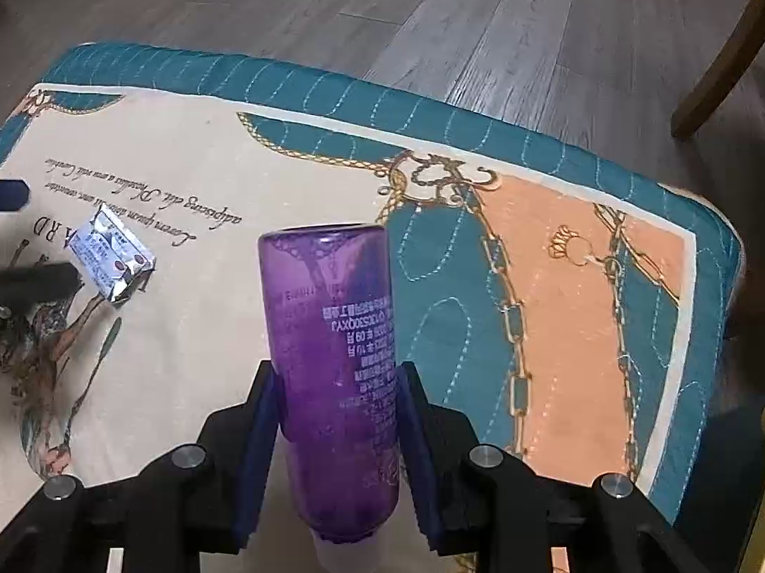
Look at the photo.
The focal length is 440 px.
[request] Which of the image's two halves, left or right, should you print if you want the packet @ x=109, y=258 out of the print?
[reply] right
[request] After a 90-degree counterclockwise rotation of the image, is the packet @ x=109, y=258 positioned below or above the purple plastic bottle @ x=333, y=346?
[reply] below
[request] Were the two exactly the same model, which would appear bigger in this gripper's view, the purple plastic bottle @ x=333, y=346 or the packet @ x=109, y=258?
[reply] the purple plastic bottle
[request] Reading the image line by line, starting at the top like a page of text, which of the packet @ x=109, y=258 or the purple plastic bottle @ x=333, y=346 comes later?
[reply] the purple plastic bottle
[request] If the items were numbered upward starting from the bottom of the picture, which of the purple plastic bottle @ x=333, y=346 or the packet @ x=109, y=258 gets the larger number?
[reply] the packet
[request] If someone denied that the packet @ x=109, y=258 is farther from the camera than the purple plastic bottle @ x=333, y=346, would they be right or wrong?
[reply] wrong
